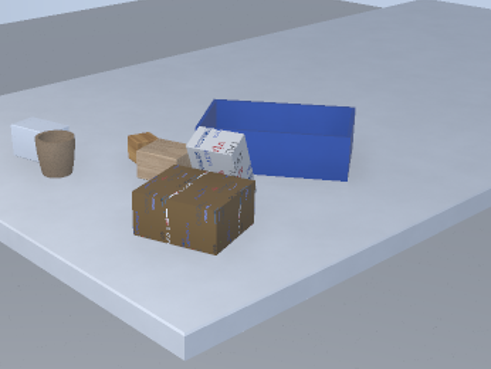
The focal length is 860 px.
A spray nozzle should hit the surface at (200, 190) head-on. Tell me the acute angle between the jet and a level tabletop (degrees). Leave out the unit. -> 90
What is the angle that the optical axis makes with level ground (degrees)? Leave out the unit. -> 23
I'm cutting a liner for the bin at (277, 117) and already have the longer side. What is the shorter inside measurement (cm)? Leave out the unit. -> 11
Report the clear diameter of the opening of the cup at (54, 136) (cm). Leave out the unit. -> 4
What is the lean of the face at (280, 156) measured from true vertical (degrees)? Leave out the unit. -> 0
